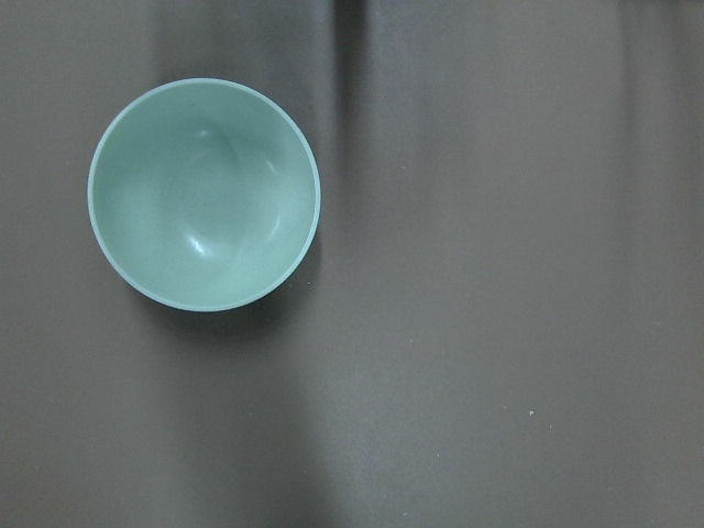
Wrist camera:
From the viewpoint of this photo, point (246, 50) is 0.35m away.
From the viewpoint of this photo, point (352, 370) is 0.36m away.
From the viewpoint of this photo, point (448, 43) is 0.35m away.
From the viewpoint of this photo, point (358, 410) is 0.36m away.
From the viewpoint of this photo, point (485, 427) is 0.36m away.
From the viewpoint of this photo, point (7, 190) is 0.35m away.
